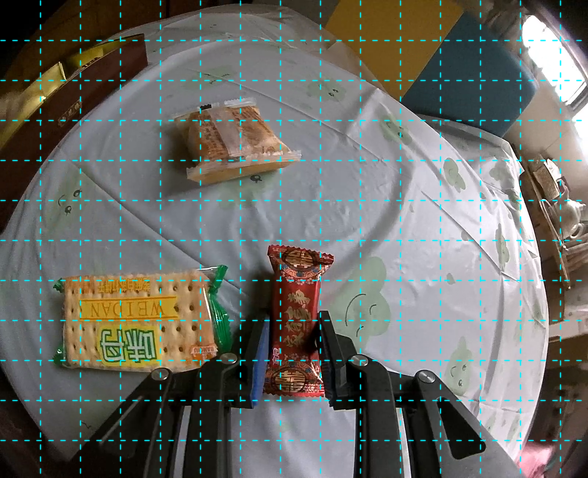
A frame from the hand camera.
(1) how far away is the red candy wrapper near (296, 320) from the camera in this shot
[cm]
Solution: 10.7 cm
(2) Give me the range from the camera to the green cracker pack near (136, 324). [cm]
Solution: 8.3 cm
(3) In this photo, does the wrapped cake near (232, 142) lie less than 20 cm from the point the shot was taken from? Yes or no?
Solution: Yes
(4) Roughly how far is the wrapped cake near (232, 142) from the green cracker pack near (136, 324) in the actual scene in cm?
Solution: 11.4 cm
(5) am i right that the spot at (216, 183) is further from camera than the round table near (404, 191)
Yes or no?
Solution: No
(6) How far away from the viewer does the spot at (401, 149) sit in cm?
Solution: 20.2 cm
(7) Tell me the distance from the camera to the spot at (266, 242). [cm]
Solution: 13.3 cm
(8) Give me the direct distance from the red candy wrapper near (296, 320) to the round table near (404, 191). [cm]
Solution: 15.3 cm
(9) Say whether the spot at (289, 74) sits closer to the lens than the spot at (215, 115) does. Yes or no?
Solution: No
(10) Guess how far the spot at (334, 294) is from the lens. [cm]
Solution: 13.3 cm
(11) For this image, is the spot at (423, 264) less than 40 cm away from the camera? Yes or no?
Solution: Yes
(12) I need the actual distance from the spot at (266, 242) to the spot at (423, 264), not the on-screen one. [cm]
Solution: 12.4 cm
